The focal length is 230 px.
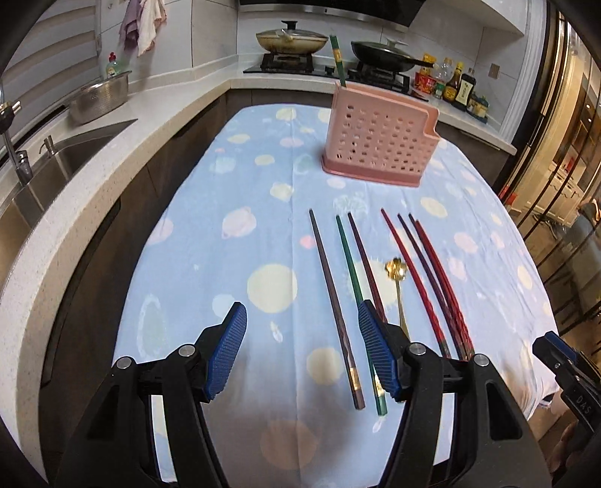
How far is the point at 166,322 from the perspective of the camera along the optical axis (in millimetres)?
187

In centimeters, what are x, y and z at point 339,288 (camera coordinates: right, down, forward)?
(4.0, 4.6, 23.4)

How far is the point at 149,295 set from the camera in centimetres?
20.1

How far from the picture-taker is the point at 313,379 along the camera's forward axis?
17.3cm

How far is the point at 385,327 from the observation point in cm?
9.1

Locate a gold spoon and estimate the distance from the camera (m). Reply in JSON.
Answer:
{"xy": [396, 270], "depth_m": 0.249}

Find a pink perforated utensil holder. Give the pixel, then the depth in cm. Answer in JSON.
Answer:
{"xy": [379, 143], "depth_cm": 31.3}

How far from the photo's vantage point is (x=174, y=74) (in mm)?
571

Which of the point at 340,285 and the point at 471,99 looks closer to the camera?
the point at 340,285

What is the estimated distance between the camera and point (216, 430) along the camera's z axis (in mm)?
133

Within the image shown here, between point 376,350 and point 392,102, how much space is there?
30.5cm

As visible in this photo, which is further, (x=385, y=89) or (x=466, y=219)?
(x=385, y=89)

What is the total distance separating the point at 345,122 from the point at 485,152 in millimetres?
949

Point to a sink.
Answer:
[56, 158]

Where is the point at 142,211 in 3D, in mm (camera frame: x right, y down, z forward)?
(-294, -59, 354)

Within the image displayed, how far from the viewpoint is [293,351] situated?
0.617 ft

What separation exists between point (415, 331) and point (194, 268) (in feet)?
0.797

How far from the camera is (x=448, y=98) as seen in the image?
0.892 m

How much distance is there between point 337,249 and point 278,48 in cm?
92.5

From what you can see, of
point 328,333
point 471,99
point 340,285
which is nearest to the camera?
point 328,333
